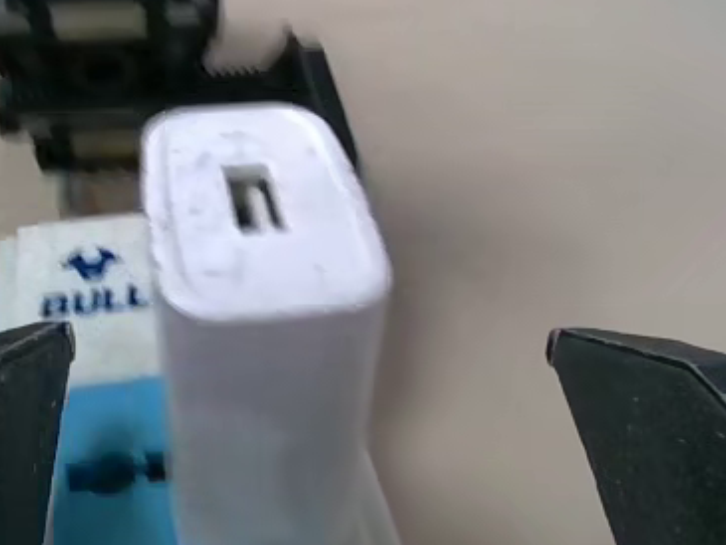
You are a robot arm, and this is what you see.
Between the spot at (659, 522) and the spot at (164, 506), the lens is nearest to the spot at (659, 522).
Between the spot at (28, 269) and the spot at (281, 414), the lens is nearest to the spot at (281, 414).
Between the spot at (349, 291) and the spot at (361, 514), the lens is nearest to the spot at (349, 291).
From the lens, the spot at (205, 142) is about 10.7 cm away.
